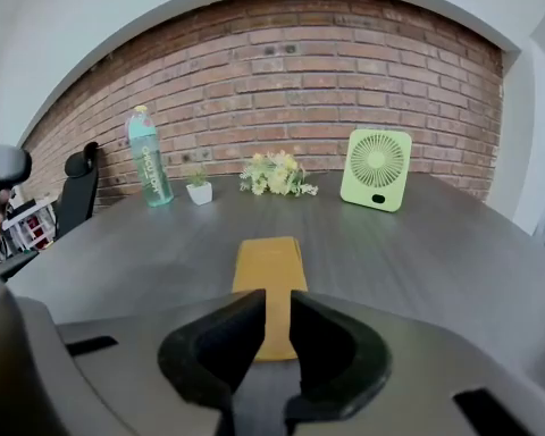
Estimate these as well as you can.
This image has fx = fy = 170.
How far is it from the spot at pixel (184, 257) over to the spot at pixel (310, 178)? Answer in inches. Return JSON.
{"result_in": 17.3}
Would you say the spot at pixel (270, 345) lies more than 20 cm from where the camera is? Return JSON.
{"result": false}
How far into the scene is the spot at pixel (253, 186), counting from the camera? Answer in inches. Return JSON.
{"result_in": 18.2}
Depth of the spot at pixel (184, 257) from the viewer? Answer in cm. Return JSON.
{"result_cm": 24.7}
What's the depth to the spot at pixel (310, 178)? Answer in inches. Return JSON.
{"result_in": 21.5}
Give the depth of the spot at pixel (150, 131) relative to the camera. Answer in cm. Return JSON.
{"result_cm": 36.4}
